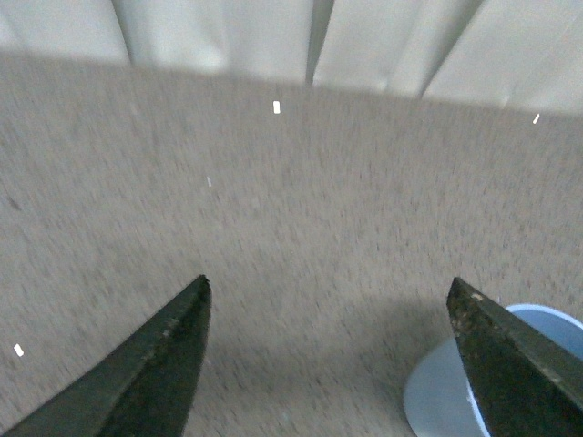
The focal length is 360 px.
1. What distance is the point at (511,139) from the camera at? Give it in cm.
Close to 40.0 cm.
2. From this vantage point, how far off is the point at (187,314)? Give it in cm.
I'd say 8.2 cm.
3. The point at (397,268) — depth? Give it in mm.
301 mm or so.
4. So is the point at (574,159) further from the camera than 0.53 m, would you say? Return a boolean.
False
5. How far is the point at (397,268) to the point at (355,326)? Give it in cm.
I'd say 6.4 cm.
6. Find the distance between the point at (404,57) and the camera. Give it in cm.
Roughly 36.7 cm.
